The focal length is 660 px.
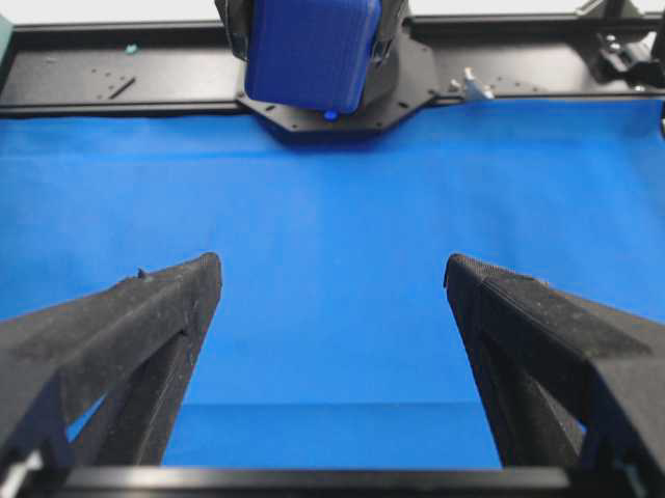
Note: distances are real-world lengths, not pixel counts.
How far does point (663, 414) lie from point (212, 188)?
519mm

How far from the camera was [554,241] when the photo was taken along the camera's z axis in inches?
20.87

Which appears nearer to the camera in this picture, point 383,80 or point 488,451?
point 488,451

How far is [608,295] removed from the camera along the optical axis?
49.3 cm

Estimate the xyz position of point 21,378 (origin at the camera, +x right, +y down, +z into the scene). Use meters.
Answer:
(-0.041, 0.018, 0.091)

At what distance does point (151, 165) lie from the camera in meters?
0.604

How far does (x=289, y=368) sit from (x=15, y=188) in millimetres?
314

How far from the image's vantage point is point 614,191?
568 millimetres

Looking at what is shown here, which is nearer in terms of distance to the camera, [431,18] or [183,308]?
[183,308]

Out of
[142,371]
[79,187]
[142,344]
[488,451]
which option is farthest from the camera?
[79,187]

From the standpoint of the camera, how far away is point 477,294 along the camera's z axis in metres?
0.138

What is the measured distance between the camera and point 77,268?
0.522 metres

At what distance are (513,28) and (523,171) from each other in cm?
25.2

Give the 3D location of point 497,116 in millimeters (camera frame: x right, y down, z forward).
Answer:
(165, -120, 617)

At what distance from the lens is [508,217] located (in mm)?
550

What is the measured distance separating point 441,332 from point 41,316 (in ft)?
1.281

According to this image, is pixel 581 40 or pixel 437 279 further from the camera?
pixel 581 40

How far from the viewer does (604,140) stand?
613 millimetres

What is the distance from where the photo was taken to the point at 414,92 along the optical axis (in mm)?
635

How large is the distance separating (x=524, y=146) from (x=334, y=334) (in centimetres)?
27.2

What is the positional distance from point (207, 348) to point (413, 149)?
0.270 m

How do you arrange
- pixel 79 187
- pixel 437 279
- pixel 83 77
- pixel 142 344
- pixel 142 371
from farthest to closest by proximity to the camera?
pixel 83 77 > pixel 79 187 > pixel 437 279 > pixel 142 371 > pixel 142 344

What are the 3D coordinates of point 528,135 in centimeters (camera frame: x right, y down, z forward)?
(19.3, -10.2, 61.5)
